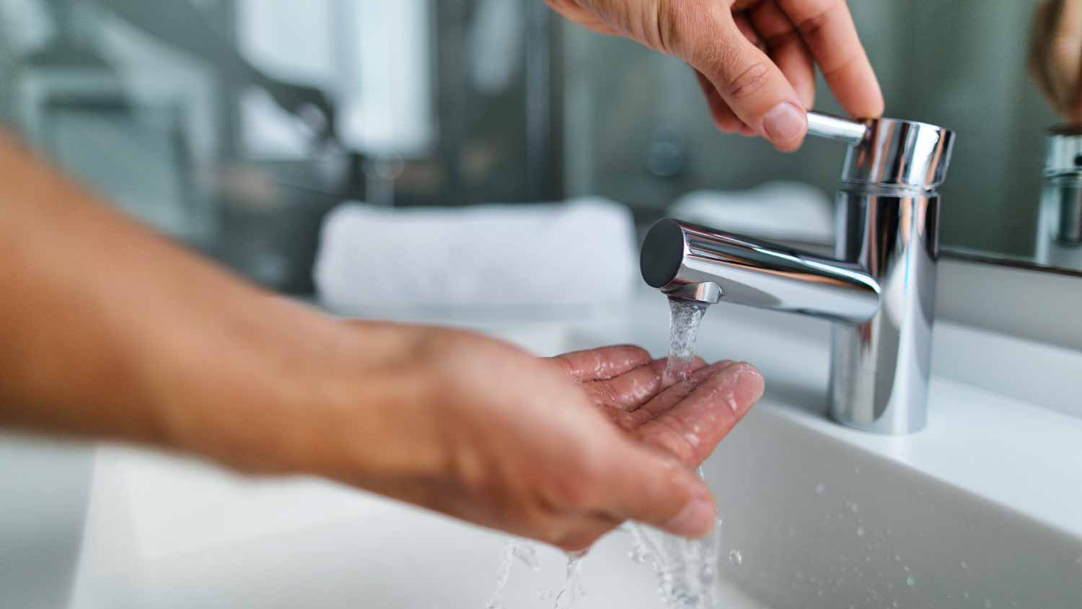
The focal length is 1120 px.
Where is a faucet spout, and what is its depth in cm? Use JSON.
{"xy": [754, 273], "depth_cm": 51.0}
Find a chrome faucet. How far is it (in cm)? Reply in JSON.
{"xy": [845, 281], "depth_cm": 53.2}
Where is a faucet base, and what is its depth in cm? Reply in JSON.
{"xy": [899, 319], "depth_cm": 54.6}
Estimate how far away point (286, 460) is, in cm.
37.3
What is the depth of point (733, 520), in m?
0.607
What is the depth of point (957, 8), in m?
0.639
